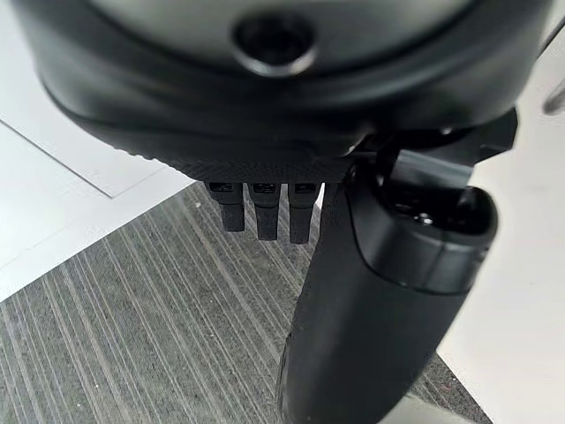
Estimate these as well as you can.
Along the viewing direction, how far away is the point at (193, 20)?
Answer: About 1.7 in.
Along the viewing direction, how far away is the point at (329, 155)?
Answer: About 2.7 in.
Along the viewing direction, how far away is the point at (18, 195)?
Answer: About 16.2 in.
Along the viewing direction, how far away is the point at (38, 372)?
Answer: About 19.1 in.
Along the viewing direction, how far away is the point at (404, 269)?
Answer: About 2.3 in.
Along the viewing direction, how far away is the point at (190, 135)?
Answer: About 2.4 in.
